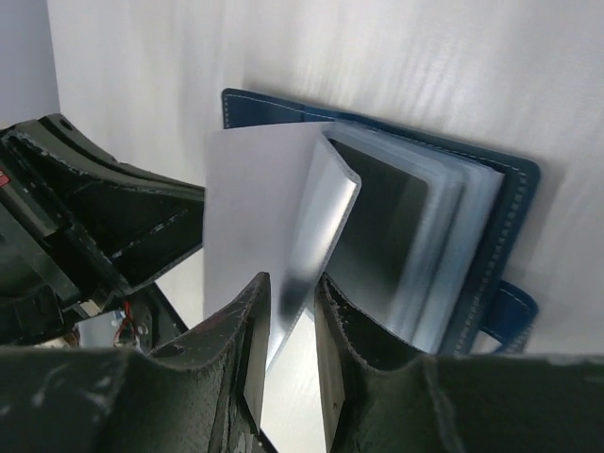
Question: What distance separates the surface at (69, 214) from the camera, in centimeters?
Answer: 18.2

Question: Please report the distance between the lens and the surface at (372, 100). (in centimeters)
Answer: 15.1

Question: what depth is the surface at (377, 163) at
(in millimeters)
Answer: 138

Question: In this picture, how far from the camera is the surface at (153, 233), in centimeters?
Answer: 20.7

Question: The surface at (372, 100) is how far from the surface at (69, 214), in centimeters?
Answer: 15.4

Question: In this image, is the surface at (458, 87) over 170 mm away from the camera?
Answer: No.

